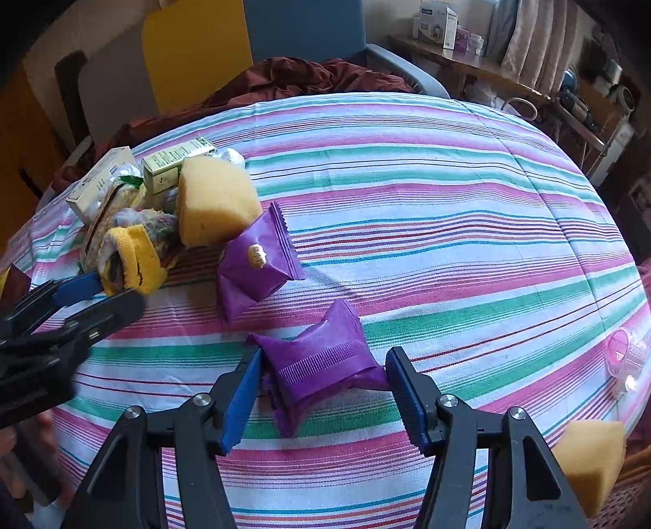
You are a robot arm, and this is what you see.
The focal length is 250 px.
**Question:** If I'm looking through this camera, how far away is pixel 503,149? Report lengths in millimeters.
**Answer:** 228 mm.

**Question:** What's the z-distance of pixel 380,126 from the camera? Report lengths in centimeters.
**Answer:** 24.1 cm from the camera.

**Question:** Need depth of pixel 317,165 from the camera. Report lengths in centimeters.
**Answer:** I'd say 21.0 cm.

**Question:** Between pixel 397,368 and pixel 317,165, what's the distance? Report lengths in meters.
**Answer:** Around 0.186 m, point to point.

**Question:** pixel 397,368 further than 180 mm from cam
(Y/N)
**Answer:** N

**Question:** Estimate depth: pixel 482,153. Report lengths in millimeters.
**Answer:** The camera is 220 mm from pixel 482,153.

